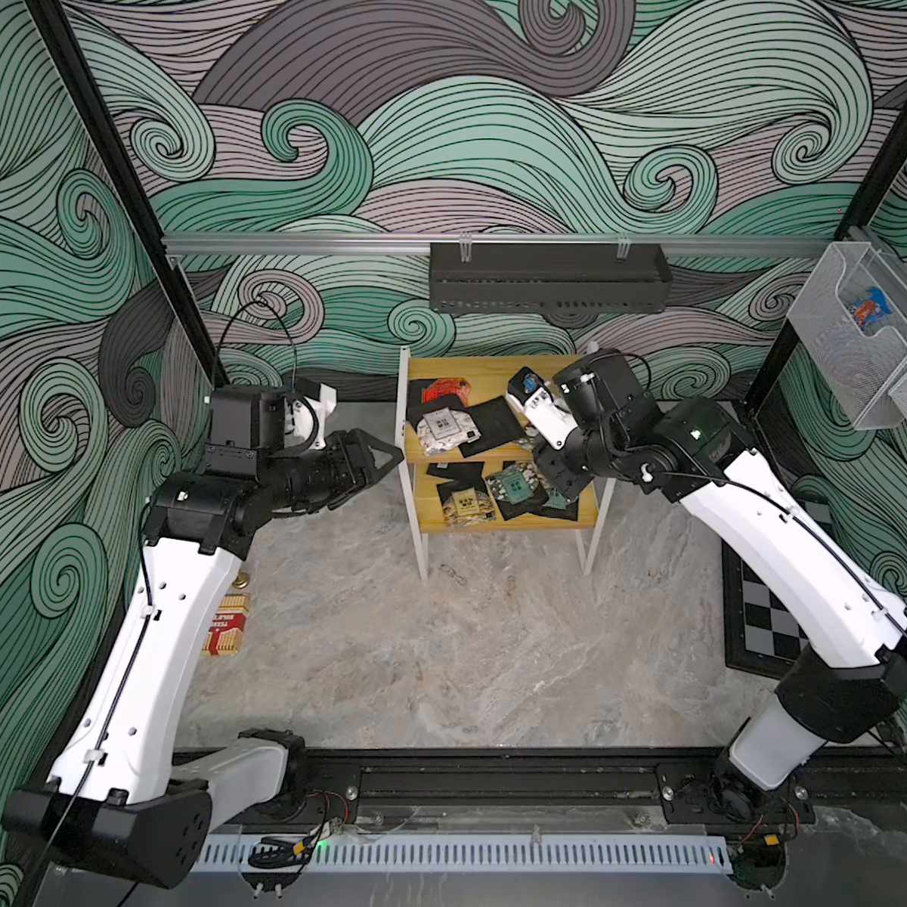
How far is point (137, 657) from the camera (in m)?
0.401
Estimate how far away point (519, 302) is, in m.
1.063
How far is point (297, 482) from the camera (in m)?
0.556
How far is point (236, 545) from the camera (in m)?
0.464
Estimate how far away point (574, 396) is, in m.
0.517
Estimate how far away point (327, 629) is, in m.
0.907
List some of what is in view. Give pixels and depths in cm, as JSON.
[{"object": "black wire mesh basket", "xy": [473, 277], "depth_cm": 97.1}, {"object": "black barcode tea bag", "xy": [462, 479], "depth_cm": 90.1}, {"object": "red gold card box", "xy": [226, 621], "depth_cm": 89.1}]
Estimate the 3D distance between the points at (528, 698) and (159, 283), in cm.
96.6
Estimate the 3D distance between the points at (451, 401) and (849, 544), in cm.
76.4
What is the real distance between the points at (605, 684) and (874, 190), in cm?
89.8
